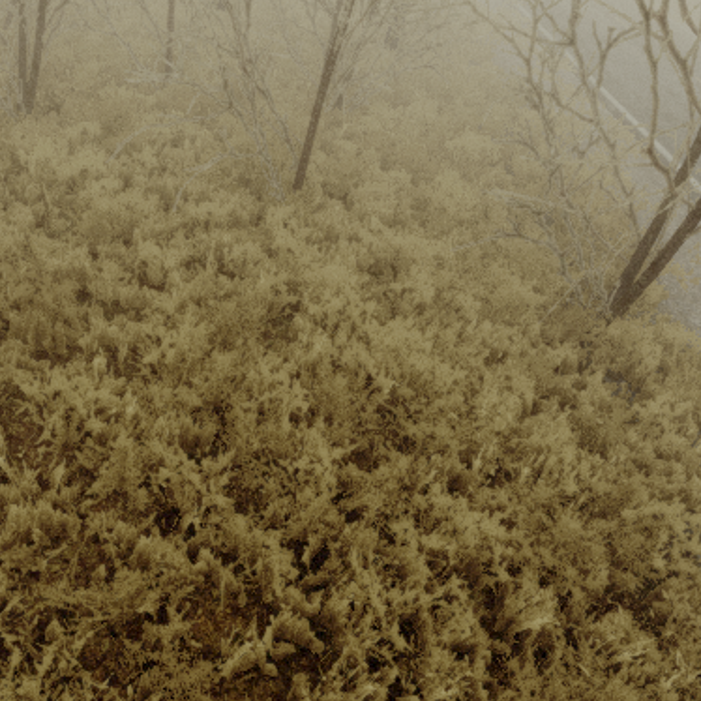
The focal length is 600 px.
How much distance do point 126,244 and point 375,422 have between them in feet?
10.6

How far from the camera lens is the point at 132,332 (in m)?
5.19

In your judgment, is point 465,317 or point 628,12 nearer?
point 465,317

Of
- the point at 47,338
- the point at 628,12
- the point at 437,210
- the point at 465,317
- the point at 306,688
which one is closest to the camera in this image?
the point at 306,688

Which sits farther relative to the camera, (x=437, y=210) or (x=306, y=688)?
(x=437, y=210)

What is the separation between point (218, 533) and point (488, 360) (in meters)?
3.47

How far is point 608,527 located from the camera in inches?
199

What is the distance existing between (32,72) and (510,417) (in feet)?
20.8

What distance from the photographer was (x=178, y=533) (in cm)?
433

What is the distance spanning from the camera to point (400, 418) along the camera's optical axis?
5115 millimetres

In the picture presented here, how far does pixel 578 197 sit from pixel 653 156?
3795 mm

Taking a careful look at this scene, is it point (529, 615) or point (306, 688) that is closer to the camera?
point (306, 688)

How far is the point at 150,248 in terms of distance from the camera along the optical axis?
5587 mm

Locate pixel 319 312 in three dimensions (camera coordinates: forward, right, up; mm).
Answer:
(5594, -301, 389)

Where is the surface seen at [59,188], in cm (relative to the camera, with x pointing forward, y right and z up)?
(623, -324, 181)

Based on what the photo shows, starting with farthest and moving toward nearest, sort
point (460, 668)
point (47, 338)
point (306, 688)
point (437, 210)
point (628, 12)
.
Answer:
point (628, 12) > point (437, 210) > point (47, 338) > point (460, 668) > point (306, 688)

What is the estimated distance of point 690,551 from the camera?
5480mm

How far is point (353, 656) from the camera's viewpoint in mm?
4094

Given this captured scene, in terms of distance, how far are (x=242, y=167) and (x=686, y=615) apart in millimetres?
6145

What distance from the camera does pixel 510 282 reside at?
6.60 m

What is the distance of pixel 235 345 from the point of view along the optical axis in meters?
5.39

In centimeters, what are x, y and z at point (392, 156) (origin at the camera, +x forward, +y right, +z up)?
(863, 62, 291)

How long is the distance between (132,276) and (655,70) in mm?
4817
